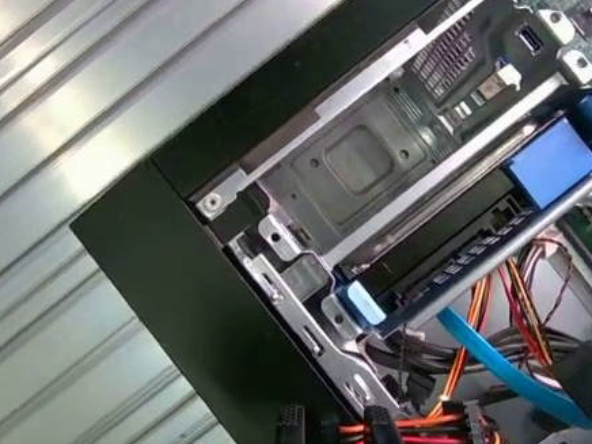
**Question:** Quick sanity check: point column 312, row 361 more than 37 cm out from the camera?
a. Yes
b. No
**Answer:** b.

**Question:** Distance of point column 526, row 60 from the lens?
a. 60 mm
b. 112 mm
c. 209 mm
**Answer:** c.

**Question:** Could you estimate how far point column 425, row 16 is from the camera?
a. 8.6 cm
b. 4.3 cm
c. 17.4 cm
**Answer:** c.

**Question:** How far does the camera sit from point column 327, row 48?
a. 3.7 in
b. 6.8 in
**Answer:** b.

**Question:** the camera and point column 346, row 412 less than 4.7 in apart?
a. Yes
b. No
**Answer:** b.

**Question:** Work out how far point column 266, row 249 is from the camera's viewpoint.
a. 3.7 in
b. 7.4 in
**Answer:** b.

